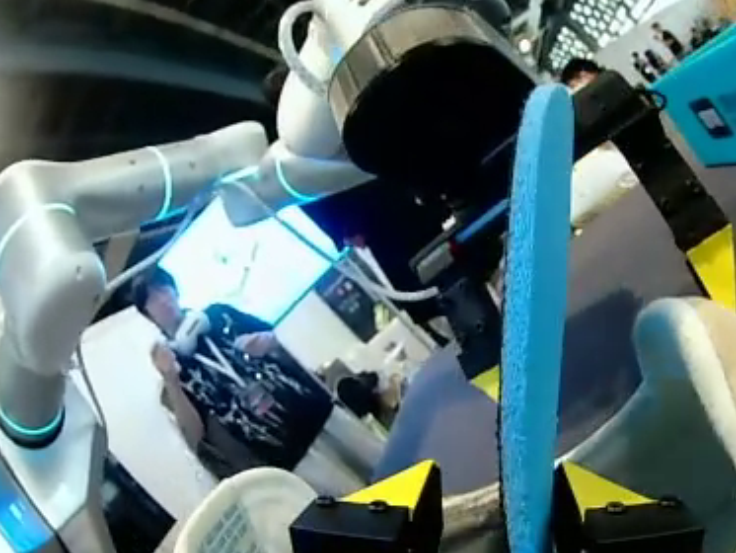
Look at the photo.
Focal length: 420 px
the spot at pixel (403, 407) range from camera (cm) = 72
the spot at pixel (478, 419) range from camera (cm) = 42
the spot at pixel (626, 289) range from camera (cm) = 37
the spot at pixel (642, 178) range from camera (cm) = 13
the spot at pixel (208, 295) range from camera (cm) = 192
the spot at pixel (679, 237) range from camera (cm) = 11
